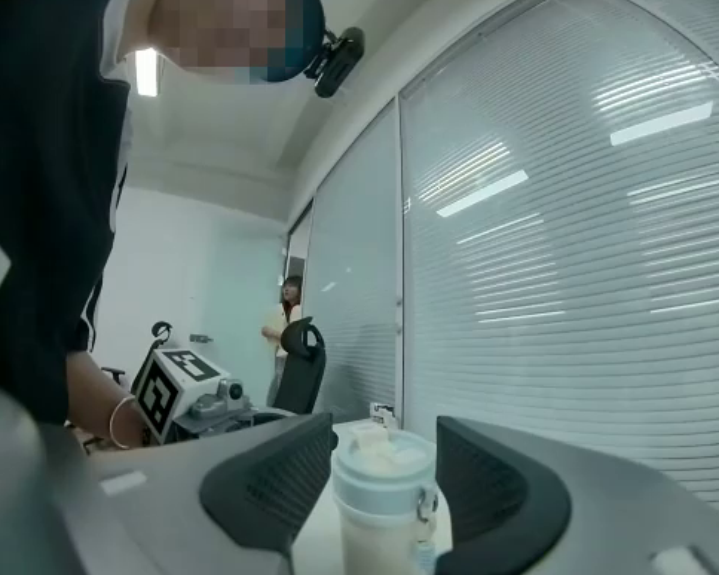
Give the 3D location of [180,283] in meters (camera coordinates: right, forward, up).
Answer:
(-1.808, 2.002, 0.081)

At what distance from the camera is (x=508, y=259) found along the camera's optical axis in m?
0.486

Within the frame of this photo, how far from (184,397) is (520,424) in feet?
1.945

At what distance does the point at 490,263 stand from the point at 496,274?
34 millimetres

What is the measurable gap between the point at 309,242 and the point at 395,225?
1.075 metres

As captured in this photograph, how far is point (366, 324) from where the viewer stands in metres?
0.934

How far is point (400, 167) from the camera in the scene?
3.019 feet

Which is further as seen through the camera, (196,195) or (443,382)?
(196,195)

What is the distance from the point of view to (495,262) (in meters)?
0.517

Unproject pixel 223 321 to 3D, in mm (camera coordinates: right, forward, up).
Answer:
(-1400, 2144, -325)

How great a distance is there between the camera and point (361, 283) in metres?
1.017

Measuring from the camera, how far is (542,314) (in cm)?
39.3

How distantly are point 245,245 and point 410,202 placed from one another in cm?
216.2

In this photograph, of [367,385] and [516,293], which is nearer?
[516,293]

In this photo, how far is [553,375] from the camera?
1.132ft

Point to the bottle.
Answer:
[385,543]

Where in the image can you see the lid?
(382,470)

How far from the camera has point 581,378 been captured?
29.5 centimetres

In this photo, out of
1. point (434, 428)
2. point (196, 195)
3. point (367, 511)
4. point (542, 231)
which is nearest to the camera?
point (367, 511)
